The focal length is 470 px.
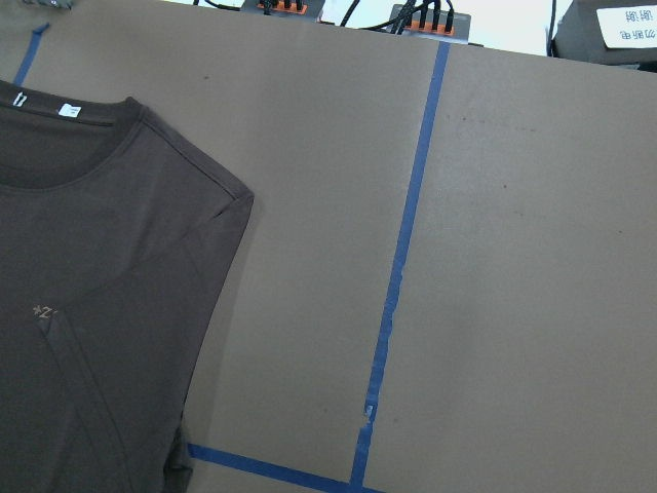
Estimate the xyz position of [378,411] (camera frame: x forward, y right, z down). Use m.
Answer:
(0.372, 0.038, 0.130)

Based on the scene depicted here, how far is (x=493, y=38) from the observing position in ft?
1.83

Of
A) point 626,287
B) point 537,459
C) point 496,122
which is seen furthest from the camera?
point 496,122

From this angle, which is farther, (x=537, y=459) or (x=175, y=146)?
(x=175, y=146)

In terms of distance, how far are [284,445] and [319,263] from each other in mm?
147

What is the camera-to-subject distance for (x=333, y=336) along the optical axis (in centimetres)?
38.9

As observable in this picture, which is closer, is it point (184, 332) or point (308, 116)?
point (184, 332)

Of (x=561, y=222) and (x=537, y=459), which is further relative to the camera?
(x=561, y=222)

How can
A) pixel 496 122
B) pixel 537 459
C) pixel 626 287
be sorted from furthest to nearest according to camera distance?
pixel 496 122 > pixel 626 287 > pixel 537 459

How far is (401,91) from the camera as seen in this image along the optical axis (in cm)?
44.3

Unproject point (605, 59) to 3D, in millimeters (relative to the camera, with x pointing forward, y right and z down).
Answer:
(480, 279, -189)

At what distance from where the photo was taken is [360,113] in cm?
44.0

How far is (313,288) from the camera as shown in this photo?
1.312 feet

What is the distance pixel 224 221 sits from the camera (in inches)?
16.45

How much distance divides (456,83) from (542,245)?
168 mm

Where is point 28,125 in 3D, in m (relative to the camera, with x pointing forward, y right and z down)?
(0.455, -0.290, -0.114)

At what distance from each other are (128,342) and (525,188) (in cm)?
36.2

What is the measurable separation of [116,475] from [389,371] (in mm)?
227

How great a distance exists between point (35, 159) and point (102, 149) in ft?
0.21

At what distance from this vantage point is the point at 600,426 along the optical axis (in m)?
0.36

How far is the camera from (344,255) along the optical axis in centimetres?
40.6

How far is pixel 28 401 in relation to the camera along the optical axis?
0.39 m

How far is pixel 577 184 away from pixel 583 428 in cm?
20.0
